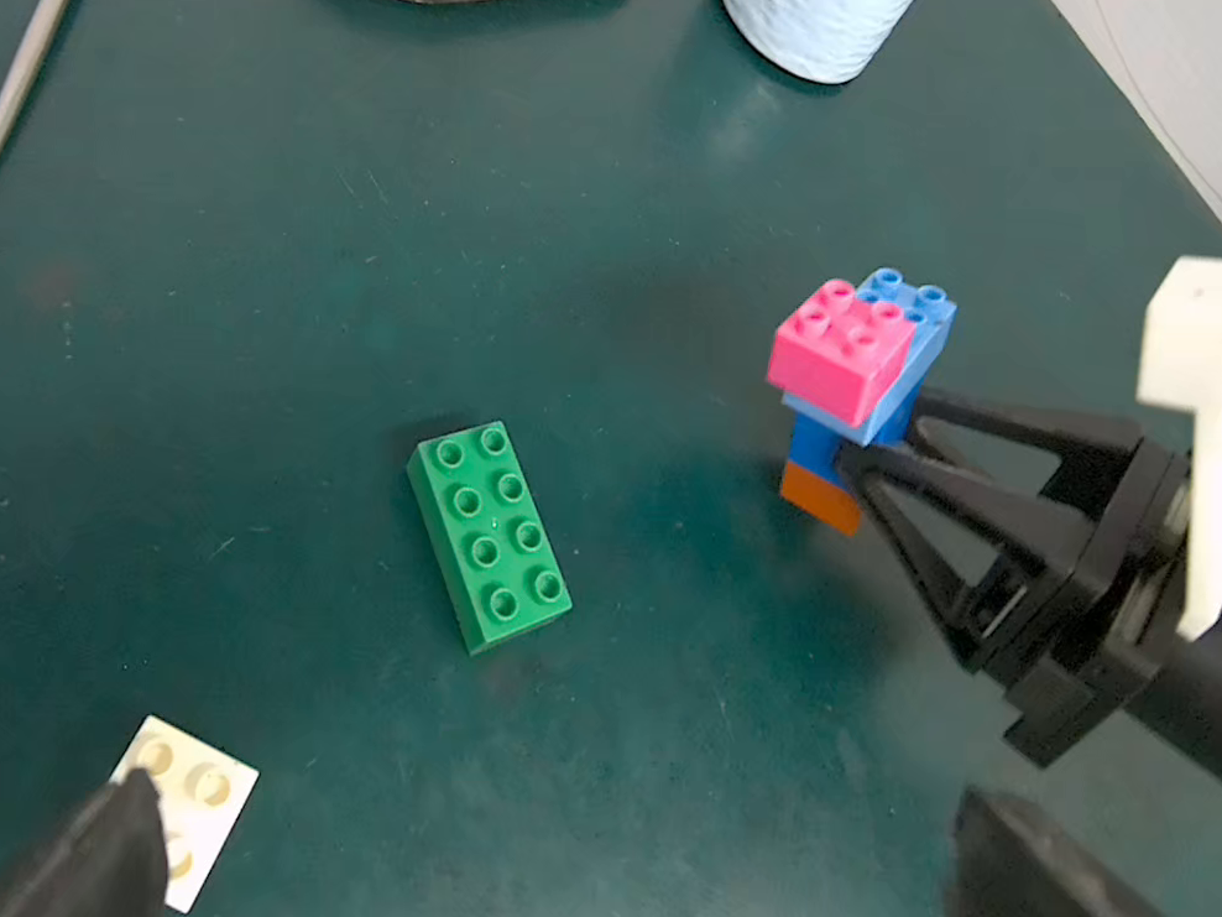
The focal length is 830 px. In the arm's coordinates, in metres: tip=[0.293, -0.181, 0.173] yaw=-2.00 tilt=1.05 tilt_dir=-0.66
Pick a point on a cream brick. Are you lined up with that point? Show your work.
Cream brick: at (198, 802)
Spot straight below the gripper: (339, 882)
Gap right in the picture ≈ -0.039 m
Gap up in the picture ≈ 0.015 m
Picture right, in the arm's axes = (cos(yaw), sin(yaw)) = (cos(-2.00), sin(-2.00)) = (-0.416, -0.909)
Picture up, in the arm's axes = (-sin(yaw), cos(yaw)) = (0.909, -0.416)
Move = gap right × picture right + gap up × picture up = -0.039 × (-0.416, -0.909) + 0.015 × (0.909, -0.416) = (0.030, 0.029) m
Target = tip + move = (0.293, -0.181) + (0.030, 0.029) = (0.323, -0.152) m
Length of the move = √(0.030² + 0.029²) = 0.042 m
Lined up (within 0.02 m)? 0.042 ≥ 0.02, so no
